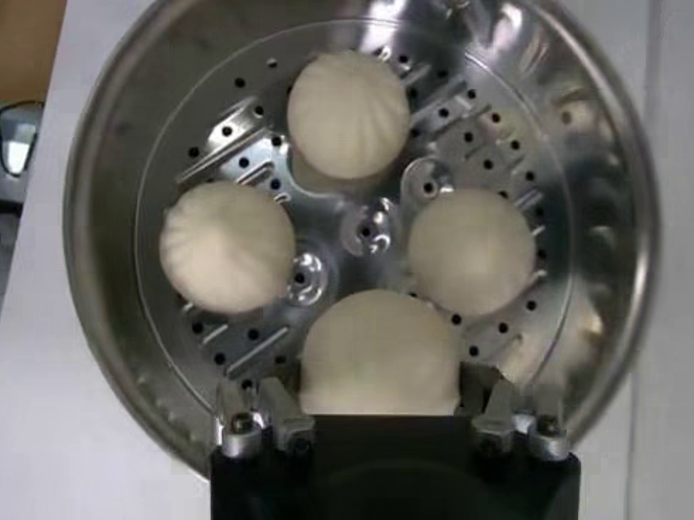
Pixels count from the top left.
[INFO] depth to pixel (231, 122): 299 millimeters
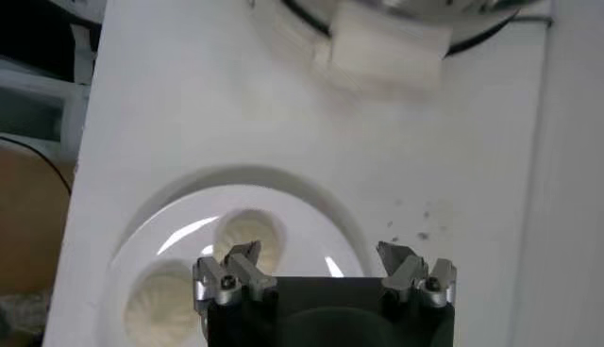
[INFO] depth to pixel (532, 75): 446 millimeters
